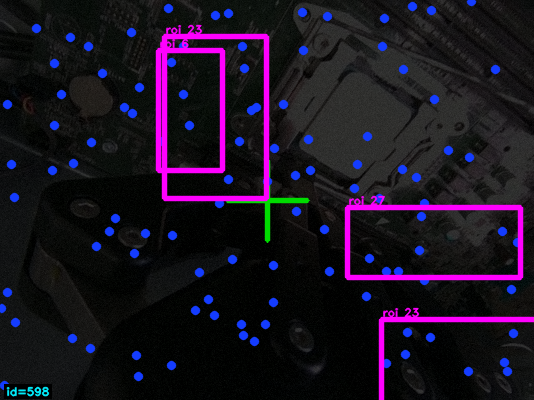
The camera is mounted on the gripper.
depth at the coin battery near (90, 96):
6.0 inches.
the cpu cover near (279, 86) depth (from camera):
5.9 inches.
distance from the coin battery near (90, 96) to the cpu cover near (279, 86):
3.4 inches.
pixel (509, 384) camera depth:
3.1 inches.
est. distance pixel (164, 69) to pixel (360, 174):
4.3 inches.
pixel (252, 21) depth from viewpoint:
5.5 inches.
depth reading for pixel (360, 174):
6.8 inches.
